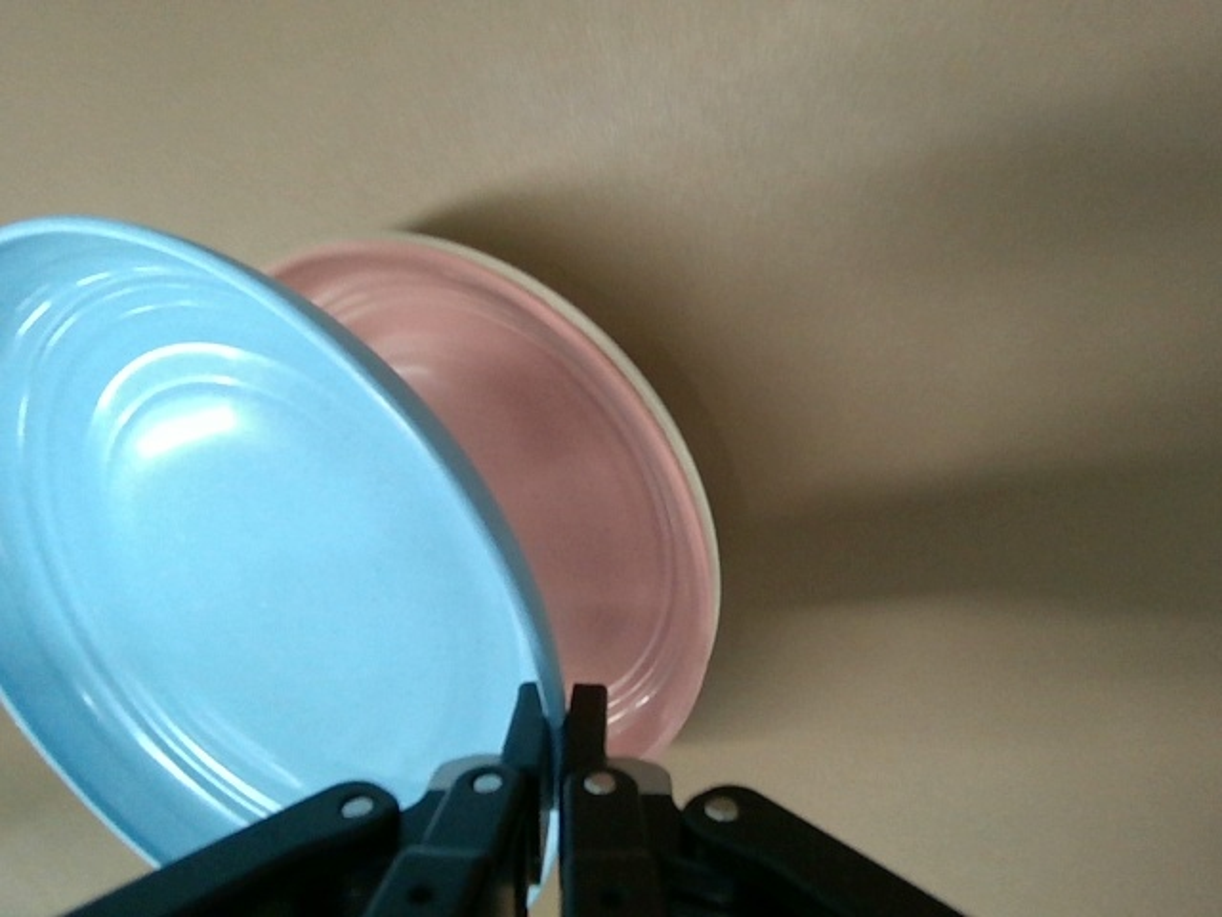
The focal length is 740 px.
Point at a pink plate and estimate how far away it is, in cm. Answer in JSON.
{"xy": [575, 497], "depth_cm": 21.9}
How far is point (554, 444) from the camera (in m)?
0.216
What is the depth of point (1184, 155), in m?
0.153
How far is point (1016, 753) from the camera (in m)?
0.220
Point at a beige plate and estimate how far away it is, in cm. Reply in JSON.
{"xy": [692, 501], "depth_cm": 21.1}
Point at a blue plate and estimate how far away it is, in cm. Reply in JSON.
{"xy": [251, 554], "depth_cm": 17.5}
